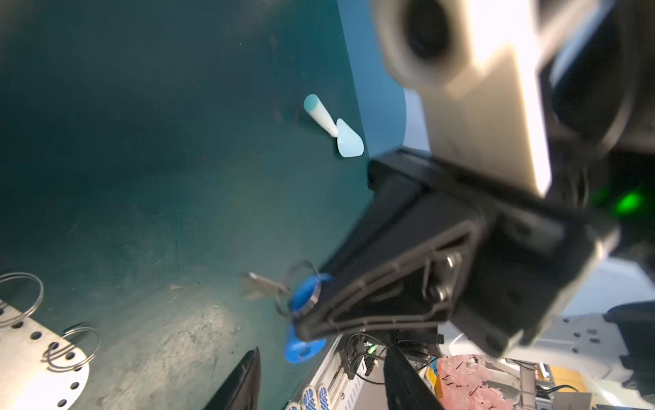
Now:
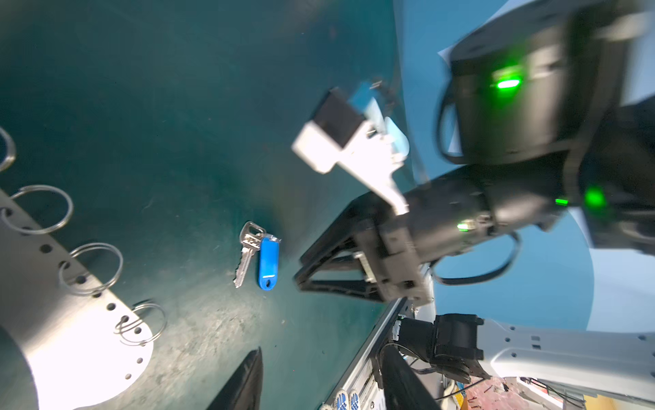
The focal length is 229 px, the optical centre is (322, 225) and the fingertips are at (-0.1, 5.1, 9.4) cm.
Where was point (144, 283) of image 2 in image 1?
[75, 307]
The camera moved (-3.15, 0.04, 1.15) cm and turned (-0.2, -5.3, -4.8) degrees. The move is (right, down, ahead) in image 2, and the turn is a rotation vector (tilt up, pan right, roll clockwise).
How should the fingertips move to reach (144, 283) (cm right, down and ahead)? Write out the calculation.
Same point in image 1: (75, 307)
Lens distortion: small
With the camera's turn undone = (75, 307) rotated by (0.2, 5.3, 4.8) degrees = (112, 281)
Shift in x = 112 - 144 = -32 px
Pixels from centre = 112 - 322 = -210 px
Depth = (focal length * move right - pixels from centre * move ahead) / shift = (229 * (-3.15) - (-210) * 1.15) / (-32) = (-721.35 - (-241.5)) / (-32) = -479.85 / (-32) = 15.0 cm
Right of the camera ~ -11.6 cm
Down from the camera ~ 3.4 cm
From the fingertips = (right, down, depth) - fingertips = (-11.6, 3.4, 15.0) - (-0.1, 5.1, 9.4) = (-11.5, -1.7, 5.6) cm
Between the fingers? no
